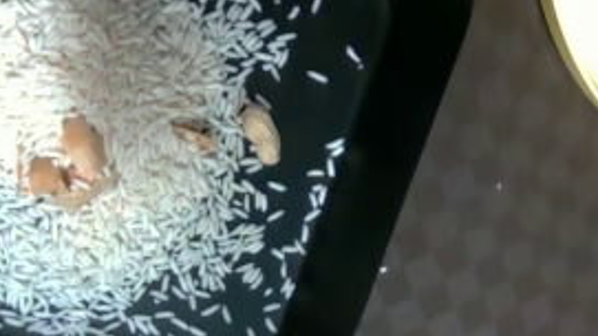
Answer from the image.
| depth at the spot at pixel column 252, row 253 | 25 cm. |
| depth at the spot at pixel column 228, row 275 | 25 cm. |
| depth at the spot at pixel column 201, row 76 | 24 cm. |
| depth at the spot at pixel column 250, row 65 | 24 cm. |
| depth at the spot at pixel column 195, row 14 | 24 cm. |
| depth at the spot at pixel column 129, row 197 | 24 cm. |
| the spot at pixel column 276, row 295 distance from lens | 25 cm. |
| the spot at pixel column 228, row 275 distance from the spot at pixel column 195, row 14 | 9 cm. |
